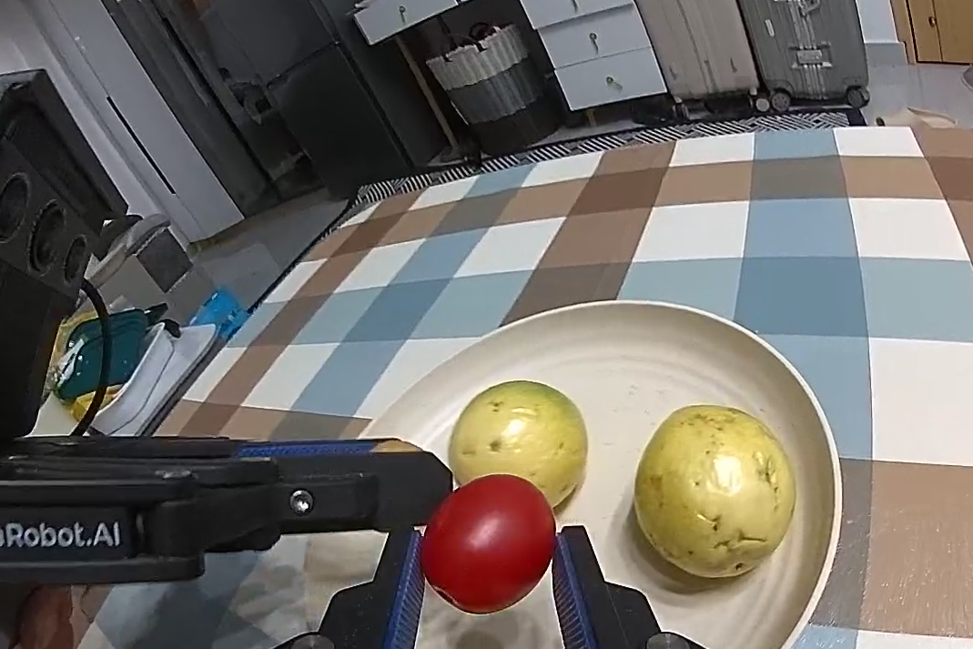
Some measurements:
From where this photo was taken, how far away is the red tomato?
Options: 4 inches | 2 inches | 3 inches | 1 inch
4 inches
i need the depth for the checked tablecloth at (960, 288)
Options: 5 inches | 8 inches
8 inches
Would a 2 inches slot accommodate the red tomato widthwise?
Options: No | Yes
Yes
